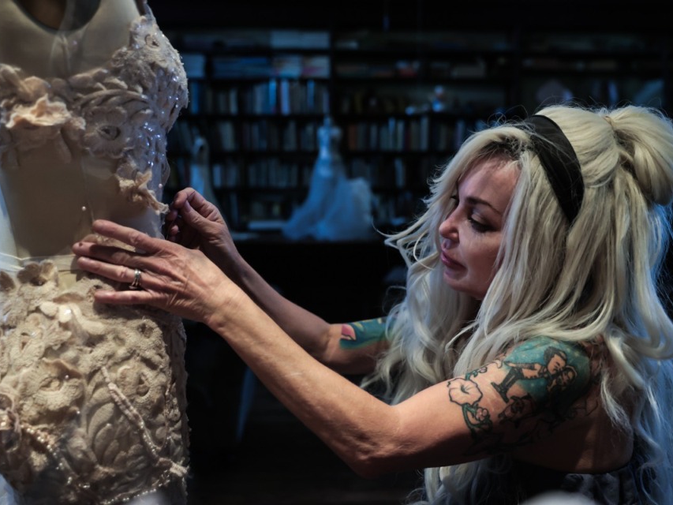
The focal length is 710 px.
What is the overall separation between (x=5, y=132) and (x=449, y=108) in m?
4.81

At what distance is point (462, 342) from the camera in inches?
56.4

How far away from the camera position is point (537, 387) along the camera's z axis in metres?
1.10

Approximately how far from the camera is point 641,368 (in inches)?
47.6

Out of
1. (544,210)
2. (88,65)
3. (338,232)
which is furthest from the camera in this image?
(338,232)

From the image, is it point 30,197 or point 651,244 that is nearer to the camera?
point 30,197

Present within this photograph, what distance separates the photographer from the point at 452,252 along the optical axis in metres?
1.31

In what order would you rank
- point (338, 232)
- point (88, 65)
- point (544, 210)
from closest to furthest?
1. point (88, 65)
2. point (544, 210)
3. point (338, 232)

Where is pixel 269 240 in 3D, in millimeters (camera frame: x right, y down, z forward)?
(-330, -60, 3518)

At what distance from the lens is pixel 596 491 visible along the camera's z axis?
1.20 meters

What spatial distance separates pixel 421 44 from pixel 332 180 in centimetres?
174

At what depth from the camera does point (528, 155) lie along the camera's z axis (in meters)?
1.20

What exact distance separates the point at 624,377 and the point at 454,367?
11.8 inches

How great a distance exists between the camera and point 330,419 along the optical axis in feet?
3.46

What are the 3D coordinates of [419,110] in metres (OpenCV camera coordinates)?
(0.63, -1.08, 5.41)

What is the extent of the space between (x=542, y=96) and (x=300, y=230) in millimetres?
2569

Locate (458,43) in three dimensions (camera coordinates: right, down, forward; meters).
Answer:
(0.94, -1.61, 5.49)

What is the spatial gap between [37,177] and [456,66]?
4890mm

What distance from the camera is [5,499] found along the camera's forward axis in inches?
42.6

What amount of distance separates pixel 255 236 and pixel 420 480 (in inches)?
89.8

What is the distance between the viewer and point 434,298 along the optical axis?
1.46 m

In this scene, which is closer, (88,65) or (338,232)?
(88,65)
